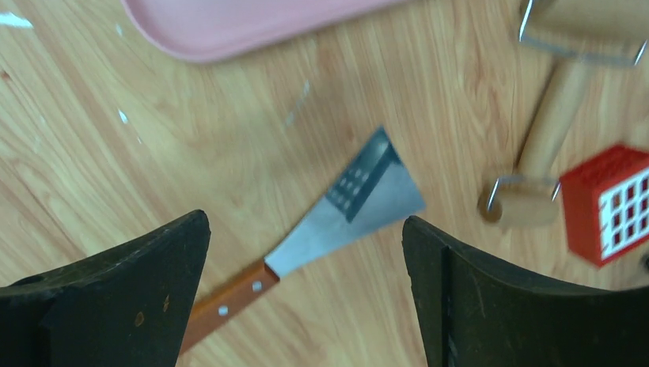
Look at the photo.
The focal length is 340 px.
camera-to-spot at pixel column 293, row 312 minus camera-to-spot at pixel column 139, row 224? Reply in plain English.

Roughly 6.3 cm farther from the camera.

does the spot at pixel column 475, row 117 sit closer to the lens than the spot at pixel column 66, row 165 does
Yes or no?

No.

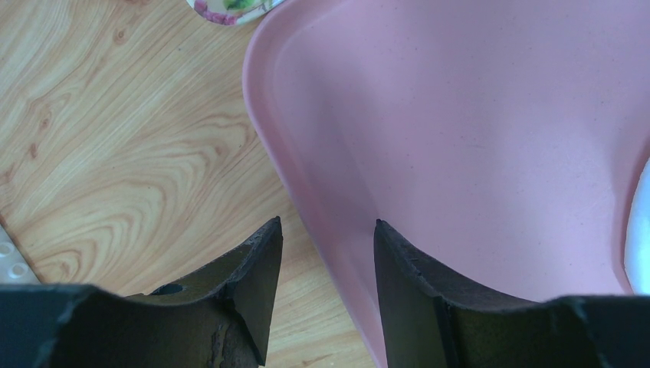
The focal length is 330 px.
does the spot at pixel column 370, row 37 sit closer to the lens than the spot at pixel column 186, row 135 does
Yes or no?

Yes.

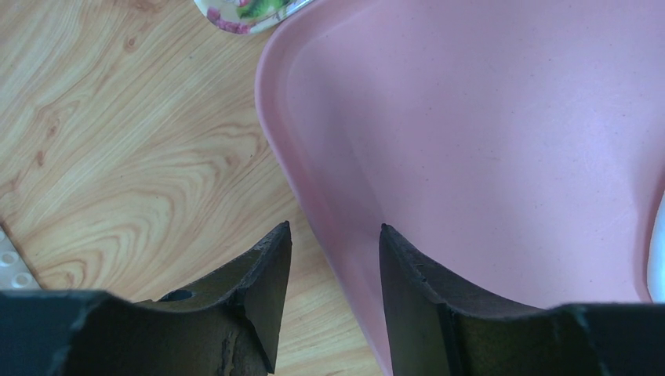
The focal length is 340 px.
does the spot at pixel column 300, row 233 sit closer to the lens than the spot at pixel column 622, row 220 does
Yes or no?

No.

